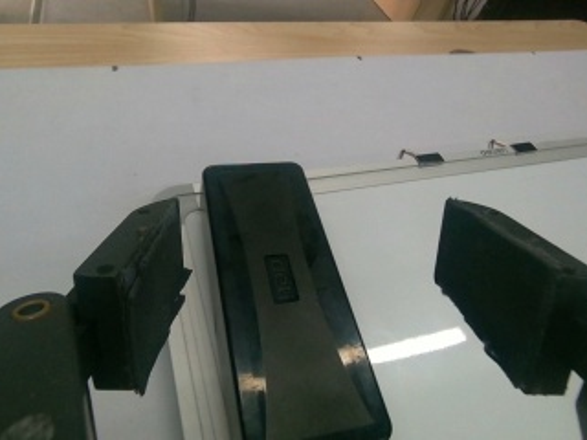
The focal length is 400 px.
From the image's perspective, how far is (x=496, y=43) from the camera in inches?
17.19

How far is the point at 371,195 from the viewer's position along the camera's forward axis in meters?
0.23

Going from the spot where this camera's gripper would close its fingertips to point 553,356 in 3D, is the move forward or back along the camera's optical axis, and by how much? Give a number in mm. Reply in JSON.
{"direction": "back", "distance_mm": 38}

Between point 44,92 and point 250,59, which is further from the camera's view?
point 250,59

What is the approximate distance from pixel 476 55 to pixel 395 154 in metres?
0.19

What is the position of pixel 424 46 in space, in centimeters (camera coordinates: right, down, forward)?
(12.9, -17.1, 39.9)

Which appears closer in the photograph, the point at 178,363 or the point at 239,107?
the point at 178,363

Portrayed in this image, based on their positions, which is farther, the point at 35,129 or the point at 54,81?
the point at 54,81

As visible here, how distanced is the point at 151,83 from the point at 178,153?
2.84 inches

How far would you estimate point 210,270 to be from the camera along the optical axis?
0.563ft

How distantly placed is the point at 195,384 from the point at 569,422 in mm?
156

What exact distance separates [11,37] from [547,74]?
0.46m

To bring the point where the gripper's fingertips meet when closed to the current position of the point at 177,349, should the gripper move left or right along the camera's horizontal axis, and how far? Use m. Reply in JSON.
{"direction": "left", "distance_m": 0.049}

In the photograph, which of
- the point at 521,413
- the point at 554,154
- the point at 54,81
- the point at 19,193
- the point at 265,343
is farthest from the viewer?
the point at 554,154

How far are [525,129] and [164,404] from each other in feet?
1.03

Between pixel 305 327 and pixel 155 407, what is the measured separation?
0.215 feet

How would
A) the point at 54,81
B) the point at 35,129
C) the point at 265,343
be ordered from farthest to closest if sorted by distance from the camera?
1. the point at 54,81
2. the point at 35,129
3. the point at 265,343

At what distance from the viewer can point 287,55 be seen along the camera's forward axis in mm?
344

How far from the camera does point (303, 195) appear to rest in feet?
0.60

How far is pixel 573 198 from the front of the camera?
10.47 inches

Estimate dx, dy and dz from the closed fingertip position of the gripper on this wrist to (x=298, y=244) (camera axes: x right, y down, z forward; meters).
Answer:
(-0.002, 0.004, 0.052)

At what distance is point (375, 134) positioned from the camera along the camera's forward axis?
0.28m

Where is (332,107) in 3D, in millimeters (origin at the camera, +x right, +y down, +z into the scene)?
(28, -81, 287)

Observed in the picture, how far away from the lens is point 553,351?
0.244ft

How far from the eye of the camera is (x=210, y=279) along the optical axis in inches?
6.81

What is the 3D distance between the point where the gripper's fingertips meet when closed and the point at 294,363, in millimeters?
47

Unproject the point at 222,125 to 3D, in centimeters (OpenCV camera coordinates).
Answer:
(-4.6, -6.1, 25.4)
